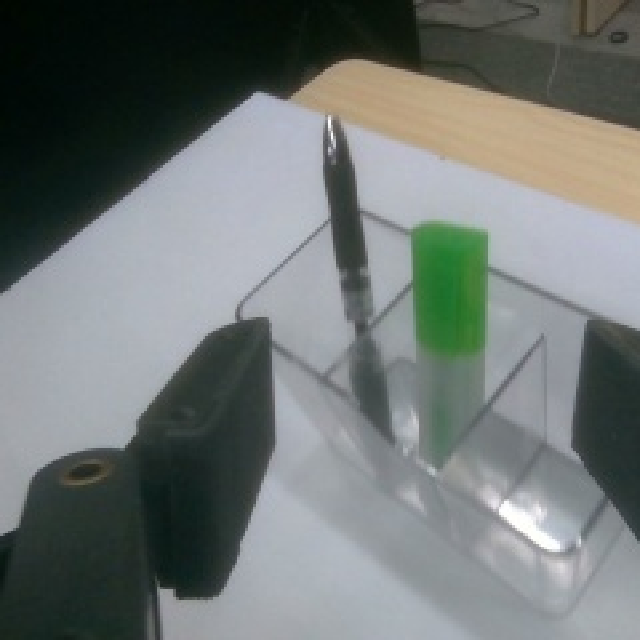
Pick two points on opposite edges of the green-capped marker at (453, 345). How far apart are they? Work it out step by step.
Physical size ≈ 2.2 cm
Opposite edges: (420, 345), (484, 345)
Size in pixels = 484 - 420 = 64 px
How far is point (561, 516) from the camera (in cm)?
23.0
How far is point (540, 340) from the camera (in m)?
0.19
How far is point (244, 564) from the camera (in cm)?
25.1
